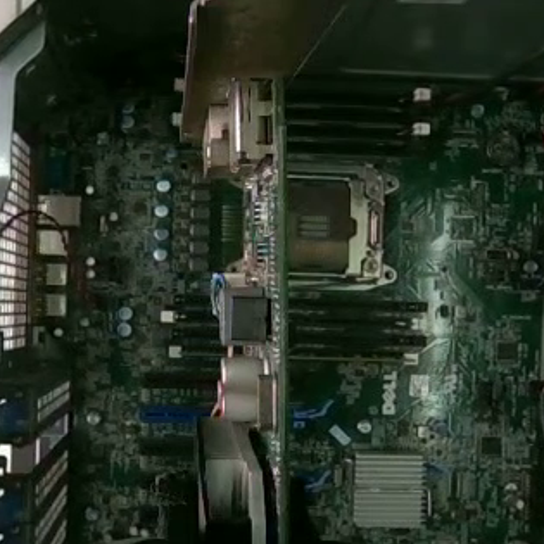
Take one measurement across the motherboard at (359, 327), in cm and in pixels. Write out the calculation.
Physical size ≈ 29.9 cm
Endpoints: (47, 327), (539, 327)
Size in the image = 539 - 47 = 492 px
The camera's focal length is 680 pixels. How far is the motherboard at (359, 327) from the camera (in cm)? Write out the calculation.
Depth = focal length * physical size / size in the image = 680 * 29.9 / 492 = 41.3 cm
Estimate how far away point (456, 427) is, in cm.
41.4
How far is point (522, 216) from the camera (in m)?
0.414
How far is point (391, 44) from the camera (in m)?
0.365
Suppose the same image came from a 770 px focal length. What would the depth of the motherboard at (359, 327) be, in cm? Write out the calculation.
Depth = focal length * physical size / size in the image = 770 * 29.9 / 492 = 46.8 cm
